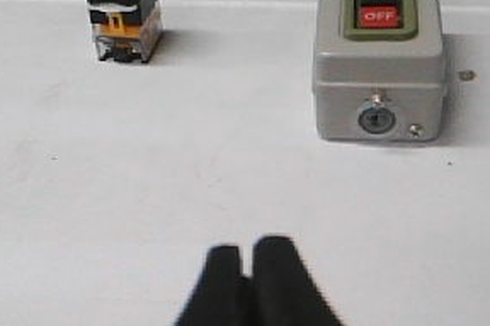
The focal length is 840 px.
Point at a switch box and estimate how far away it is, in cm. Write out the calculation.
Pixel: (378, 53)
Edge pixels: (315, 49), (443, 49)
Size in the image = 443 - 315 = 128 px
Actual size ≈ 5.5 cm
Depth = focal length · actual size / size in the image = 840 · 5.5 / 128 = 36.1 cm
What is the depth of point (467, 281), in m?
0.318
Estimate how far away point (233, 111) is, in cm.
41.9
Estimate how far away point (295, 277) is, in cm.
9.9
